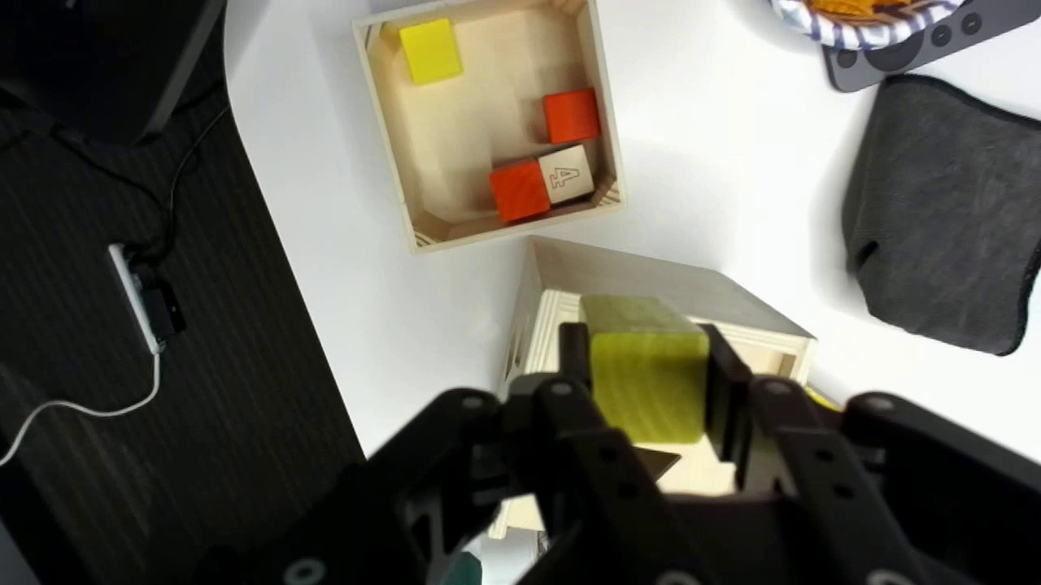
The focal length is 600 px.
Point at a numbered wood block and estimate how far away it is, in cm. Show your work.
Pixel: (566, 175)
Endpoints: (559, 150), (574, 198)
Size in the image = √((574 - 559)² + (198 - 150)²) = 50 px
Physical size ≈ 3.1 cm
Depth = focal length × physical size / size in the image = 600 × 3.1 / 50 = 37.2 cm
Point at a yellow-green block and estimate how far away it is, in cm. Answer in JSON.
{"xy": [647, 399], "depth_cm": 14.7}
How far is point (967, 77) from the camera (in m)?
0.39
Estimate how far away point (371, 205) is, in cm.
40.8
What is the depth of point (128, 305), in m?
1.19
